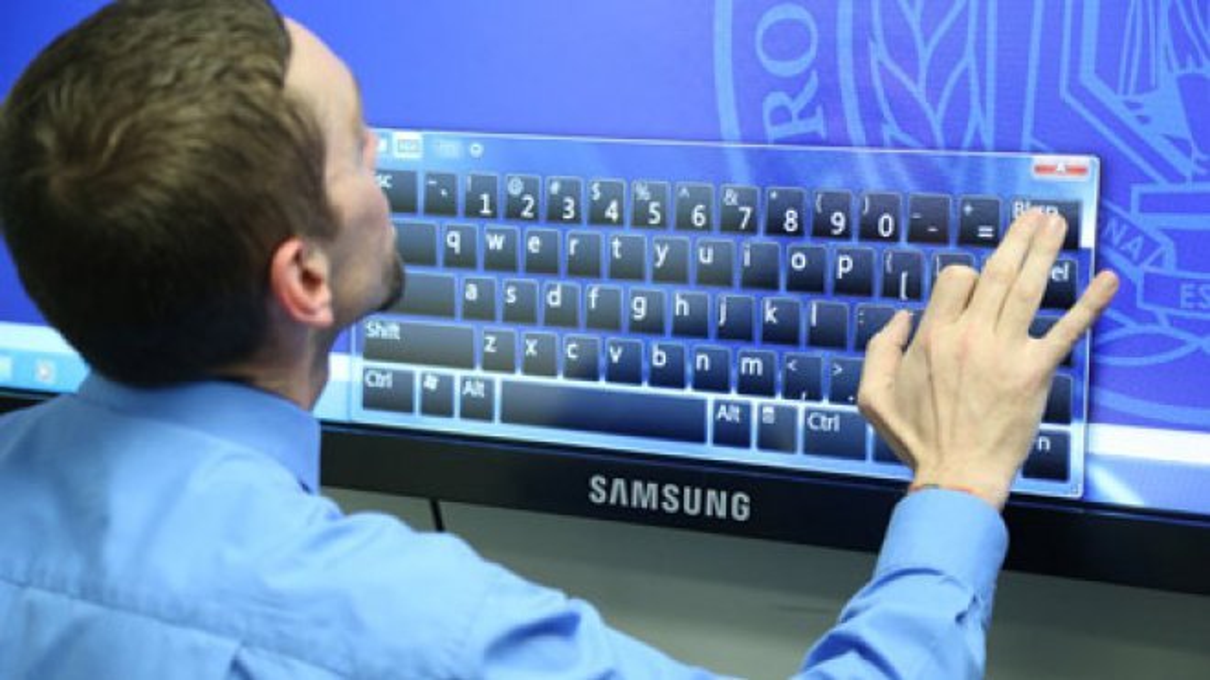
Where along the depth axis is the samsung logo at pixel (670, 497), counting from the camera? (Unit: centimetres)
151.2 centimetres.
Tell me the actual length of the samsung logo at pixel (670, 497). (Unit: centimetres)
10.0 centimetres.
